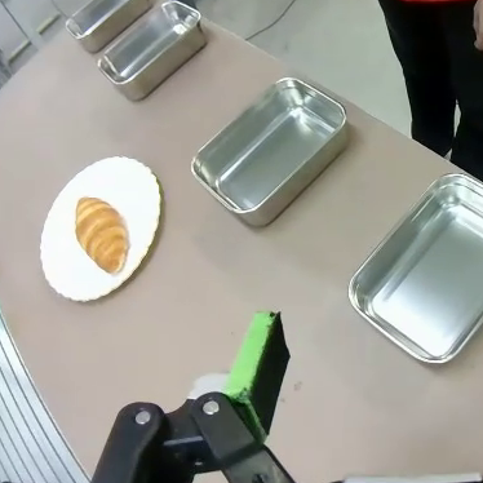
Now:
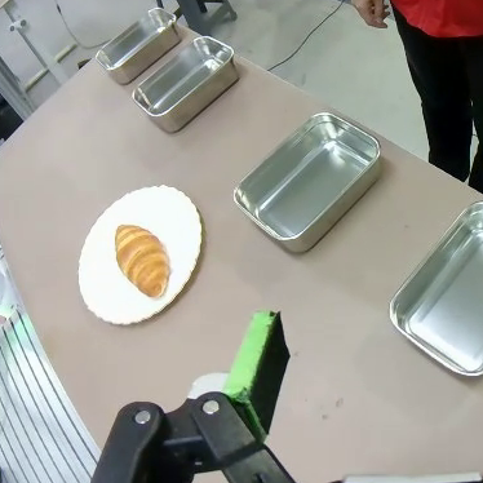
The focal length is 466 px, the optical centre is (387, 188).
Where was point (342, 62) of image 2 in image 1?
[327, 29]
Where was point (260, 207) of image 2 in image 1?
[220, 177]
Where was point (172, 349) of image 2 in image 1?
[129, 327]
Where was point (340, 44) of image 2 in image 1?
[324, 11]
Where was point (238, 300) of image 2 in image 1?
[195, 276]
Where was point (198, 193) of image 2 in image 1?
[158, 163]
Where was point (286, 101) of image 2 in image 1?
[253, 66]
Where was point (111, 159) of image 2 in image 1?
[76, 129]
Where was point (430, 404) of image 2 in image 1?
[392, 392]
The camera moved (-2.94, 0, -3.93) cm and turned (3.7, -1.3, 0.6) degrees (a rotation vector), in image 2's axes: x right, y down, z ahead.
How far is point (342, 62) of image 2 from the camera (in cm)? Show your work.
In image 1: (327, 29)
Lens distortion: too large to triangulate
Estimated depth ~ 217.0 cm
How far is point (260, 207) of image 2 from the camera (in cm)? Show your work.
In image 1: (220, 177)
Lens distortion: too large to triangulate
Estimated depth ~ 63.5 cm
